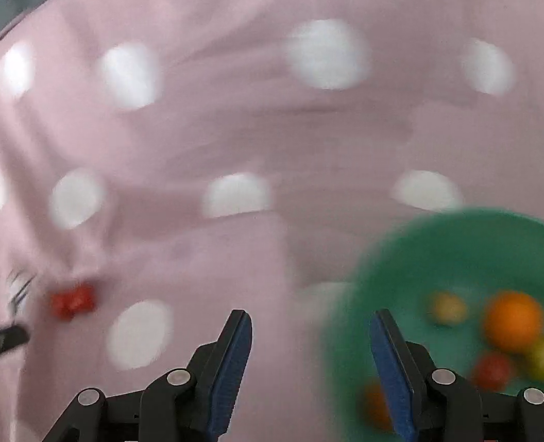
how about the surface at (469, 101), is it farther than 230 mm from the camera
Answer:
Yes.
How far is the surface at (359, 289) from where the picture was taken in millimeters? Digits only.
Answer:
165
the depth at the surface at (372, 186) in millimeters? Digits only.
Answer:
324
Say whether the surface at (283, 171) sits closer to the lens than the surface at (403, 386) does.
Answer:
No.
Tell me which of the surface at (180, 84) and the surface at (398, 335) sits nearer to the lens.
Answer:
surface at (398, 335)
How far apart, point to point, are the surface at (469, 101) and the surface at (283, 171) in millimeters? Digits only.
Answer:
231
